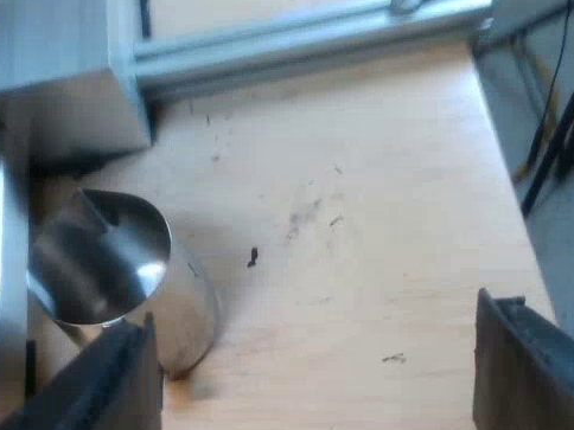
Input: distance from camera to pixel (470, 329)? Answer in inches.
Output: 15.9 inches or so.
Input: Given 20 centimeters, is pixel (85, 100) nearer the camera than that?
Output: No
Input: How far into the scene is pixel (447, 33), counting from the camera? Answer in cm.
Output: 50.0 centimeters from the camera.
